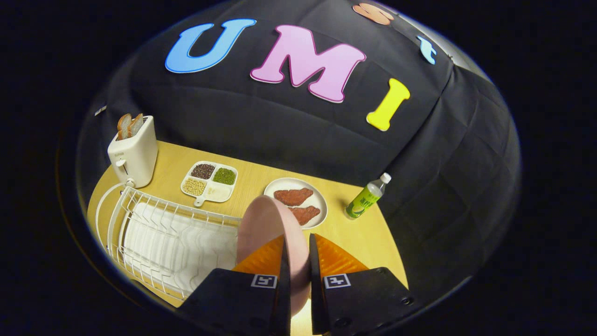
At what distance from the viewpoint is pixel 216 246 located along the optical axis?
26.5cm

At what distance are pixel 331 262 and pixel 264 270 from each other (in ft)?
0.154

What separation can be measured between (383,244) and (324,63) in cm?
74.8

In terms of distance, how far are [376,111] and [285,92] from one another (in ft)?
1.290

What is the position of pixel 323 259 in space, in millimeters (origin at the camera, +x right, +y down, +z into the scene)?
(16, 72, 95)

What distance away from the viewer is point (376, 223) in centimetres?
51.2

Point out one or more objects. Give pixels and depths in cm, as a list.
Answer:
- table [364,233]: 45.4 cm

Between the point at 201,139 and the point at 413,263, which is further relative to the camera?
the point at 413,263

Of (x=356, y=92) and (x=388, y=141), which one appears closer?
(x=356, y=92)

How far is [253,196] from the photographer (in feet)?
1.409

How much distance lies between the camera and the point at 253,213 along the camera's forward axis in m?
0.229

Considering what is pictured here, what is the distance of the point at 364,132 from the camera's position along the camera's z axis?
619 mm

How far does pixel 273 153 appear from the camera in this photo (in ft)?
2.013

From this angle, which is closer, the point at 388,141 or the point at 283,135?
the point at 283,135

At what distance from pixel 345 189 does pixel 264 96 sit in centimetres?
52.4

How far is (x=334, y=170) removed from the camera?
0.752 m

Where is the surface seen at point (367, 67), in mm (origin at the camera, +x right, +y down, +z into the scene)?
(247, -465, 398)

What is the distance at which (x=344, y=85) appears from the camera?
45.3cm
